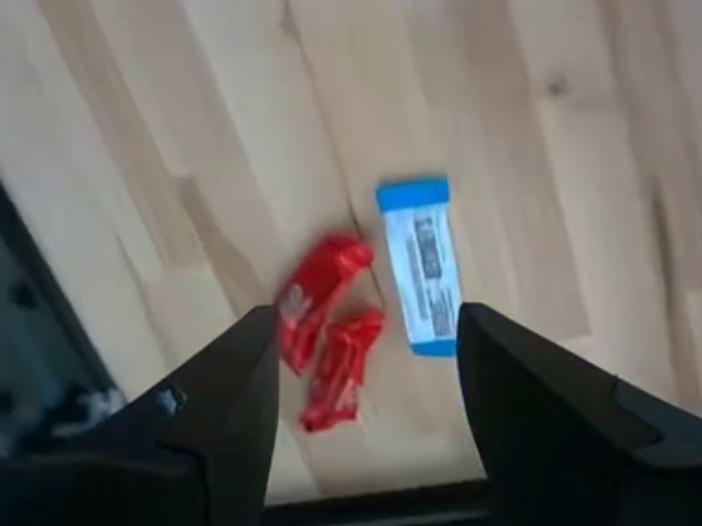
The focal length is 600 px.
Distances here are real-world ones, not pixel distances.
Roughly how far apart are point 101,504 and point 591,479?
0.054 metres

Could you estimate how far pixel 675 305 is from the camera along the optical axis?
28.5 centimetres

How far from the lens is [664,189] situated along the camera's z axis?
26.3 cm

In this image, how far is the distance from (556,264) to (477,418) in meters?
0.205

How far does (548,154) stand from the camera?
264 millimetres

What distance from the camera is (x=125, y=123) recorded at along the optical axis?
0.952 feet

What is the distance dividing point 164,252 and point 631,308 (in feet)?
0.784

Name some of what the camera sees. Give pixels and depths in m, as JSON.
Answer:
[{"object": "blue-and-white bar", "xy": [420, 266], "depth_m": 0.292}]

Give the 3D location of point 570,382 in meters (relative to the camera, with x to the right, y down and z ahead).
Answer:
(0.028, 0.015, 0.077)

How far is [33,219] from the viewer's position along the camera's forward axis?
32.5 centimetres

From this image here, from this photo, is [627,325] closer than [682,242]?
No

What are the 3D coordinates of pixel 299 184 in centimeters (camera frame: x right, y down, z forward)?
(-2.5, -3.9, 29.0)

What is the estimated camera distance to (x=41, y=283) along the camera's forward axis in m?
0.343

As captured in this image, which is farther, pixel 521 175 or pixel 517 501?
pixel 521 175

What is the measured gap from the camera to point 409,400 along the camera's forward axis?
33.6 cm

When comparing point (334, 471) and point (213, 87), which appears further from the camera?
point (334, 471)

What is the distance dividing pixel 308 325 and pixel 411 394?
0.253 ft

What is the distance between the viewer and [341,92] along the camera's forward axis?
0.875 ft
